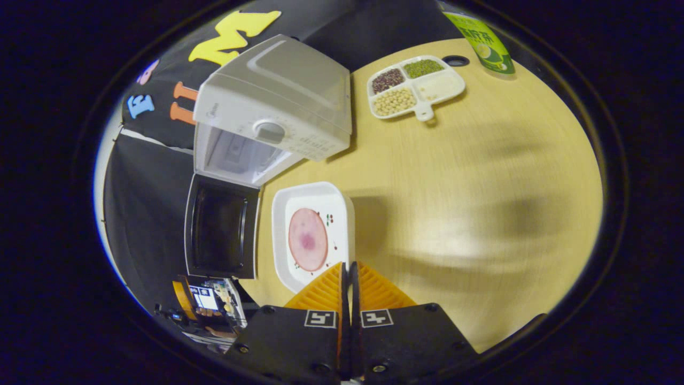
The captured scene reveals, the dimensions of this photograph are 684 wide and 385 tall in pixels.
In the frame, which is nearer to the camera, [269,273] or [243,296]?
[269,273]

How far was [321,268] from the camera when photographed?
184 millimetres

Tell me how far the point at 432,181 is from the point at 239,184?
1.690ft

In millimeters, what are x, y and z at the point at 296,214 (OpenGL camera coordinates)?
(-66, -30, -227)

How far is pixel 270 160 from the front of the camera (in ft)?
1.32

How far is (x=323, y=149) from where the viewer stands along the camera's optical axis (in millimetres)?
256

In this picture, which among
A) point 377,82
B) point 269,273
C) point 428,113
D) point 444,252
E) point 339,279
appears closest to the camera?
point 339,279

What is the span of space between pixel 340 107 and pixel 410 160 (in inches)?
6.25

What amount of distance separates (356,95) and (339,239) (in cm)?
31.2

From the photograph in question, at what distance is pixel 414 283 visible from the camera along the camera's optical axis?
15.7 centimetres

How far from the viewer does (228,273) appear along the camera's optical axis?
1.292 ft

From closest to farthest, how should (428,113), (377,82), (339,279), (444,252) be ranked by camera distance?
(339,279) < (444,252) < (428,113) < (377,82)

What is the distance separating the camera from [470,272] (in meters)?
0.12

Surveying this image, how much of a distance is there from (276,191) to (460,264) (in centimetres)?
44.9

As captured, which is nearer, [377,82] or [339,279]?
[339,279]

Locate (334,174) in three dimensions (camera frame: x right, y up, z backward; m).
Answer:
(-0.017, 0.042, -0.290)

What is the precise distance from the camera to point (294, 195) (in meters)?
0.23

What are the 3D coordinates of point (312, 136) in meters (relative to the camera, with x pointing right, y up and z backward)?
(-0.044, 0.092, -0.219)

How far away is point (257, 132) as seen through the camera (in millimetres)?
184

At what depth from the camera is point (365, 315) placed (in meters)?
0.06

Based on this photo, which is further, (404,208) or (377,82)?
(377,82)

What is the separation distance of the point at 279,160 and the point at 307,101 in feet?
0.63

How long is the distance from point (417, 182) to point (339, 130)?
0.14 metres
